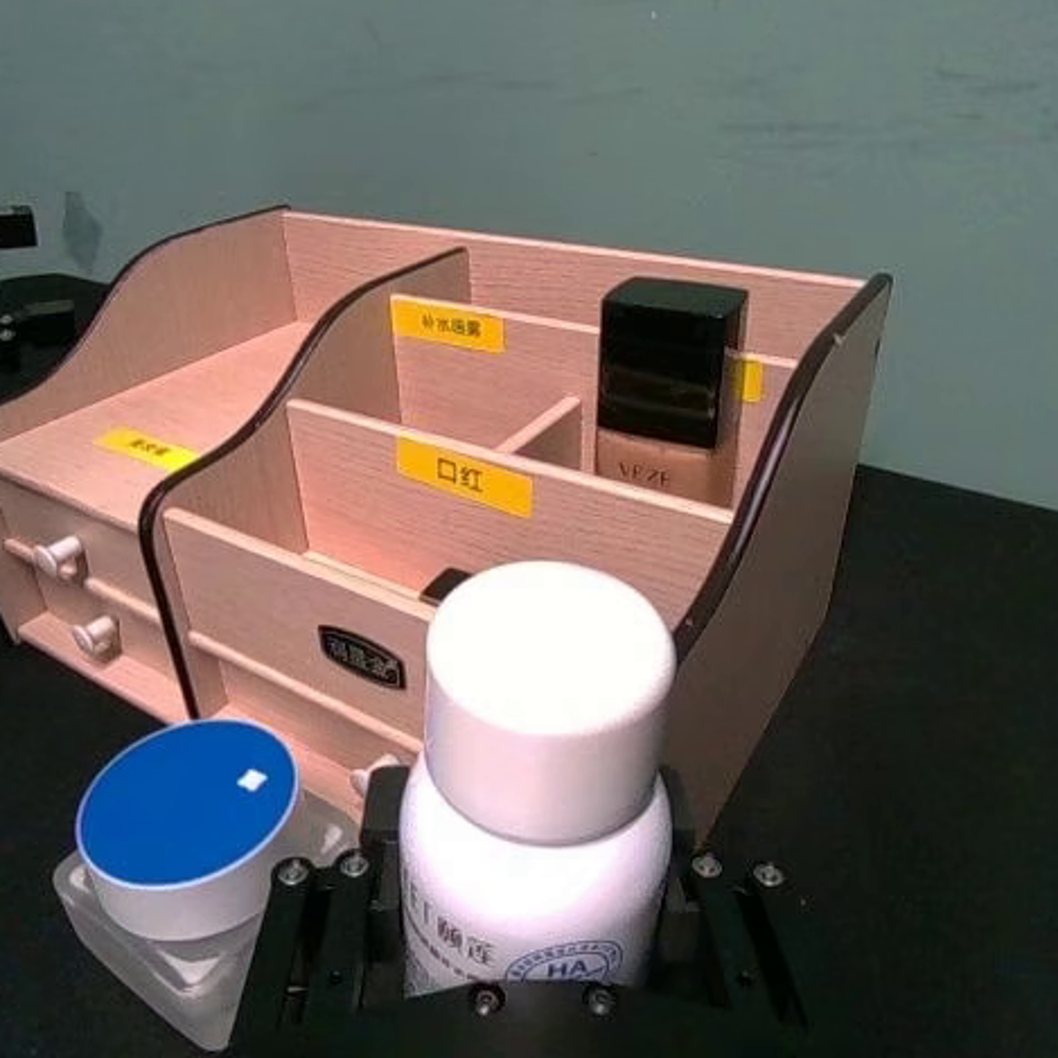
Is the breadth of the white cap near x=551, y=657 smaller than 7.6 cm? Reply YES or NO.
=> YES.
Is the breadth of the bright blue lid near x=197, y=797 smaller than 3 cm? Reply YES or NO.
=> NO.
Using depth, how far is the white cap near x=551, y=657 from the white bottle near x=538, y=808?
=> 2.0 cm.
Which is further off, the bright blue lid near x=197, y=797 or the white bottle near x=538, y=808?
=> The bright blue lid.
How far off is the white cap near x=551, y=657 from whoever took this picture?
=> 11.8 cm.
